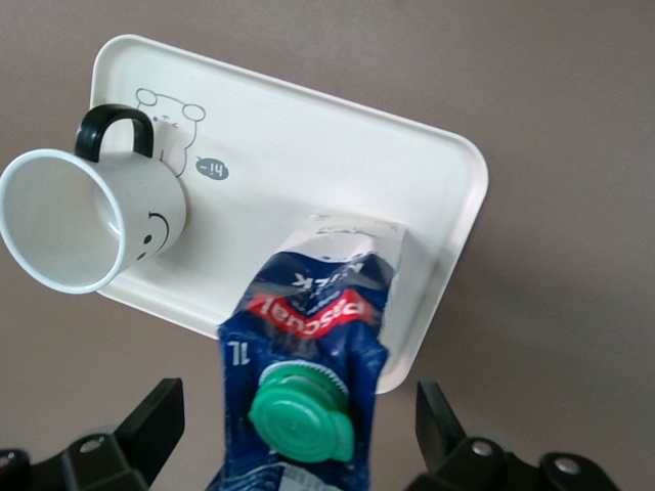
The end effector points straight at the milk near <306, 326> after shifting 0.001 m right and 0.029 m up.
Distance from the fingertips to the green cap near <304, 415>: 0.041 m.
